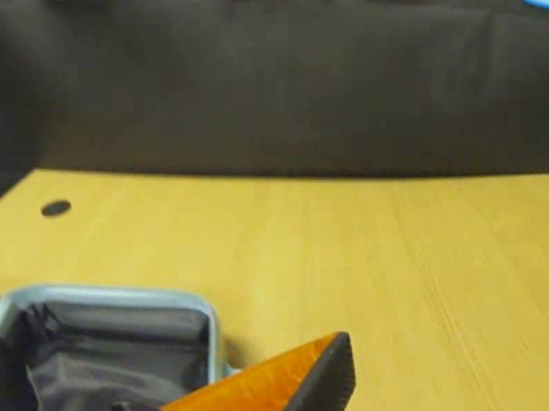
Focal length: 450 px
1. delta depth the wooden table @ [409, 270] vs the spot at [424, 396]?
158 mm
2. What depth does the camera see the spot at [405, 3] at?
565 mm
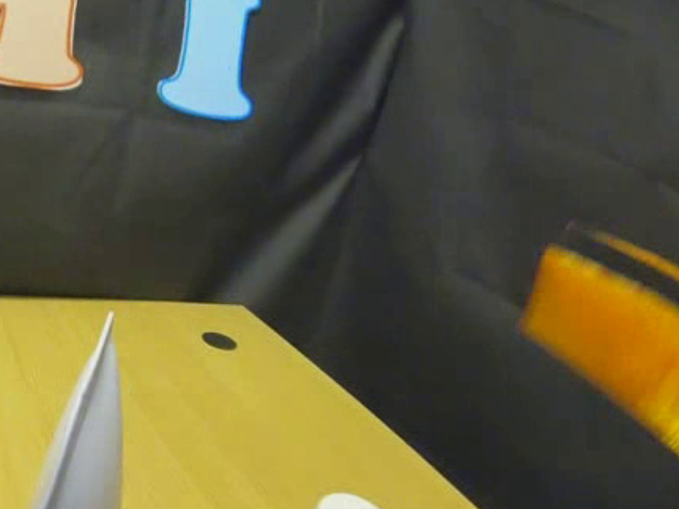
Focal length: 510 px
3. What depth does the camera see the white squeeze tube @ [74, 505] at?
75 mm
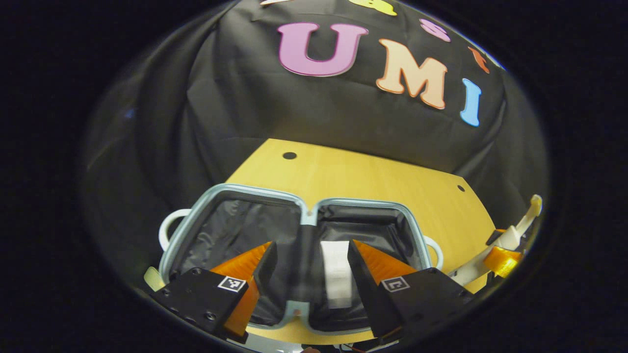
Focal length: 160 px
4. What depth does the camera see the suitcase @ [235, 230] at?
264 mm
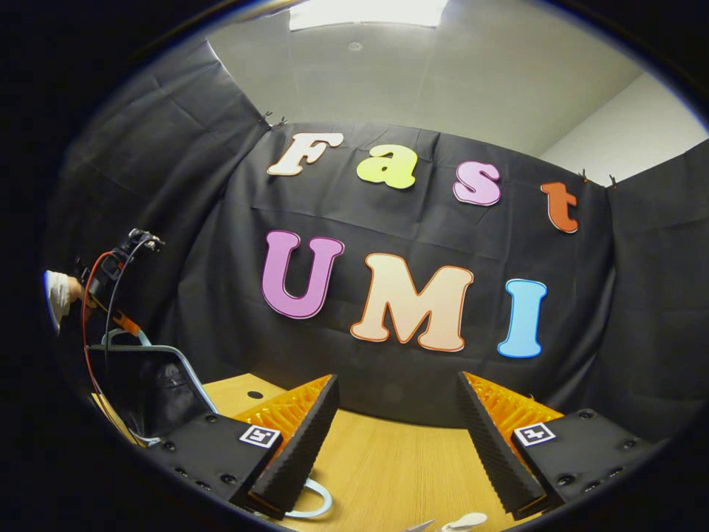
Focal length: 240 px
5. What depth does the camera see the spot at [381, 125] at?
969 mm
